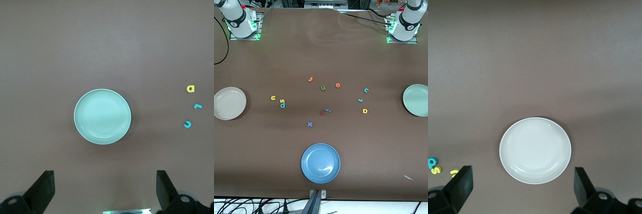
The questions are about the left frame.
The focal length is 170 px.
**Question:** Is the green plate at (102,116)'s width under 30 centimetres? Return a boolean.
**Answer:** True

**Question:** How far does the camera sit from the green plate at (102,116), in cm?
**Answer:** 61.7 centimetres

